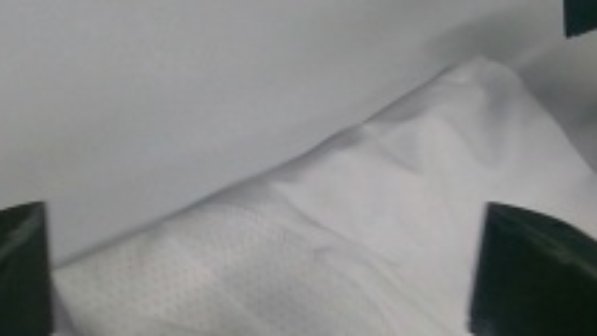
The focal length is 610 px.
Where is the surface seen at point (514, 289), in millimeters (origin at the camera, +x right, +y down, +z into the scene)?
(31, 18, 92)

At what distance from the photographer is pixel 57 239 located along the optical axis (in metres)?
0.160

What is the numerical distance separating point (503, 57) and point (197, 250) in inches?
8.78

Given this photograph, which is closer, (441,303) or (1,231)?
(1,231)

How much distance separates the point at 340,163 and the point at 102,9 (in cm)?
10.9

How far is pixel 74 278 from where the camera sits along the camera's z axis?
124mm

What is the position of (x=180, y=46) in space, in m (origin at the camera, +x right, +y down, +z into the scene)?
(-0.045, -0.046, 0.231)

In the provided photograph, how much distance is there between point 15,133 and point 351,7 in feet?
0.562

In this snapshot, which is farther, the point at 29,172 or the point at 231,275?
the point at 29,172

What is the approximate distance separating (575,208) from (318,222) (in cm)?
13.9

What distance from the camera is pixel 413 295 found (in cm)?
19.2

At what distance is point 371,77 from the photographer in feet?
0.865

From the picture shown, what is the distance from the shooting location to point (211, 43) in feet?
0.782

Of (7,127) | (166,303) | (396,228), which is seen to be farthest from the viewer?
(396,228)

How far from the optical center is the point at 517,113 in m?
0.279

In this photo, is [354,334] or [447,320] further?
[447,320]

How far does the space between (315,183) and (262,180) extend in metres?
0.016

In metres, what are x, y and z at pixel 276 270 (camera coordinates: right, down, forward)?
(-0.006, 0.025, 0.151)

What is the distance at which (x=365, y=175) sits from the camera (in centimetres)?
20.0

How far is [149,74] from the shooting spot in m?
0.215

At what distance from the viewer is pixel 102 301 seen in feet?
0.402

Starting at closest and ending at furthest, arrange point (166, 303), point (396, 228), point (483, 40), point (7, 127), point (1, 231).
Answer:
1. point (1, 231)
2. point (166, 303)
3. point (7, 127)
4. point (396, 228)
5. point (483, 40)

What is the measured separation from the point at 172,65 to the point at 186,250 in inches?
3.94
